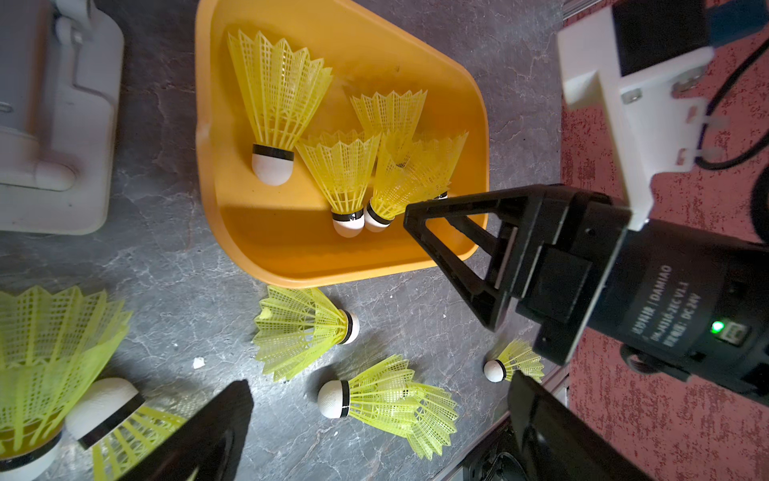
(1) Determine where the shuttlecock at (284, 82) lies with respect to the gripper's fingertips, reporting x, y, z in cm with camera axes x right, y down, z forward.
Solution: (-5.7, -13.7, 6.4)
